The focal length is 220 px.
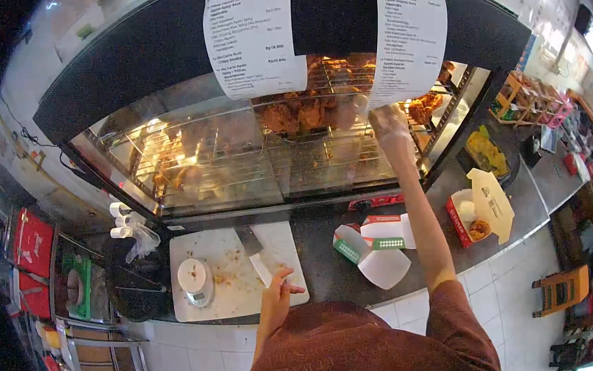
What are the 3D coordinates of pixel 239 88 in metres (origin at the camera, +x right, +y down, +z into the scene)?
(-0.057, -0.094, 0.194)

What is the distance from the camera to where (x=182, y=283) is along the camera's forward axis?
1.772 feet

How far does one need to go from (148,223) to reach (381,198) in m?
0.73

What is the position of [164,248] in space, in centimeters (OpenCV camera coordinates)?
(-43.6, 20.0, 59.7)

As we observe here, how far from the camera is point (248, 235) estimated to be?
0.65 meters

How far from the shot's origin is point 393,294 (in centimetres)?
50.7

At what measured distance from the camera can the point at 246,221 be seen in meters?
0.67

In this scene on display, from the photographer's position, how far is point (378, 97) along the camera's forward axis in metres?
0.23

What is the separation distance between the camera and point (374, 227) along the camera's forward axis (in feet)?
1.88

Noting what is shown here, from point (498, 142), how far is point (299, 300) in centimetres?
104.0

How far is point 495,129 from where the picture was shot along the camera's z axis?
659 mm

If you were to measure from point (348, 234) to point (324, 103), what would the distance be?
37.2cm

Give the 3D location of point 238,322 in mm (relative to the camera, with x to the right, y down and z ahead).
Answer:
(-171, 381, 511)

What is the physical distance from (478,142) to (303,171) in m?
0.78

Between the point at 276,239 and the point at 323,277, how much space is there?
179 millimetres

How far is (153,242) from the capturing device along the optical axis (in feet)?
1.89

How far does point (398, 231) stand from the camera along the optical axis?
1.825 feet
